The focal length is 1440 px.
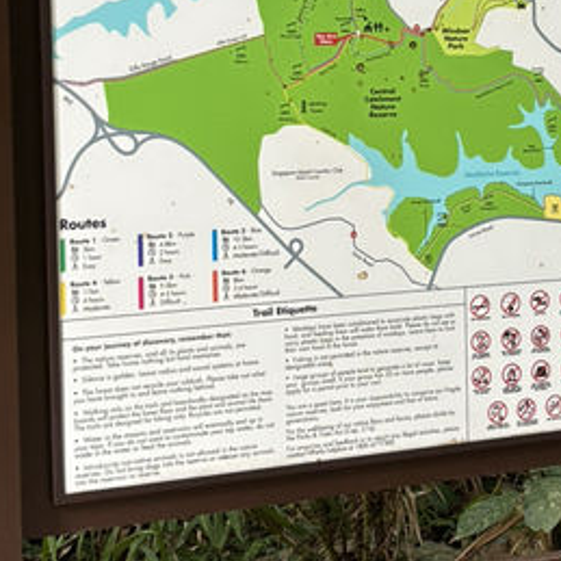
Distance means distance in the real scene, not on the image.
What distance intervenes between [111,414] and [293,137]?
427 mm

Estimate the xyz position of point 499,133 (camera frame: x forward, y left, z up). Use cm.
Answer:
(203, -31, 21)

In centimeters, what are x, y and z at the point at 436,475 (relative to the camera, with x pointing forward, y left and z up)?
(204, -22, -27)

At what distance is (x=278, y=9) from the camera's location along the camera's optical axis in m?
1.87

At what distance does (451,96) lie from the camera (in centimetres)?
199

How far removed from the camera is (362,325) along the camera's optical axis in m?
1.96

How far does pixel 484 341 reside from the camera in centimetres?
204

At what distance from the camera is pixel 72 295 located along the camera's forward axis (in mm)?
1794

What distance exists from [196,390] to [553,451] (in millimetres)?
566

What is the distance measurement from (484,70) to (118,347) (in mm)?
642

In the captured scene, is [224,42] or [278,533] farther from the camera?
[278,533]

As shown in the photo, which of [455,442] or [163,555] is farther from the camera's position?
[163,555]

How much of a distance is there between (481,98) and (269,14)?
341 millimetres

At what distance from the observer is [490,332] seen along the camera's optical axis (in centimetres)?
205

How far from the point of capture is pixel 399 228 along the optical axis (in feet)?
6.47

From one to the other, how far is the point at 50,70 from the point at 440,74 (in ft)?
1.80

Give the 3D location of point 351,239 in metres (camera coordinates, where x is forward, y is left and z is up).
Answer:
(1.94, -0.10, 0.06)

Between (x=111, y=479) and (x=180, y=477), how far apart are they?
9 cm

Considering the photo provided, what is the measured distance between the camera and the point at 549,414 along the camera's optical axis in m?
2.09

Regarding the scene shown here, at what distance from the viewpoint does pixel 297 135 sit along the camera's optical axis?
190 centimetres

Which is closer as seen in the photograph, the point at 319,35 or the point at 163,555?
the point at 319,35
